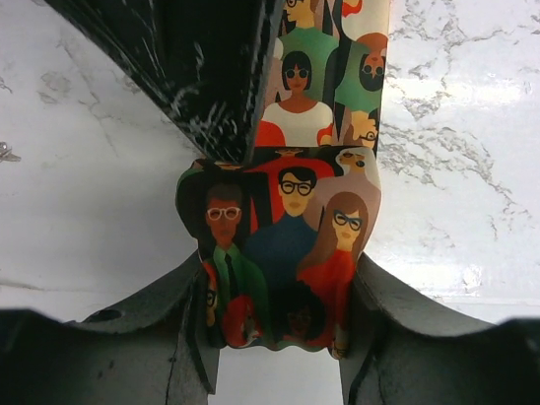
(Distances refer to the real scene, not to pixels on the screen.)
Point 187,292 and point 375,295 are 4.4 cm apart.
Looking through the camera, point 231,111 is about 9.2 cm away.
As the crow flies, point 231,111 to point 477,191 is 11.1 cm.
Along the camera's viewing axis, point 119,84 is 15.0 cm out.
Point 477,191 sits 15.1 cm from the camera.
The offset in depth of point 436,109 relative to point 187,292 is 5.6 cm.
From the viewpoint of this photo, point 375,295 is 8.8 cm away.
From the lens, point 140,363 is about 6.2 cm away.
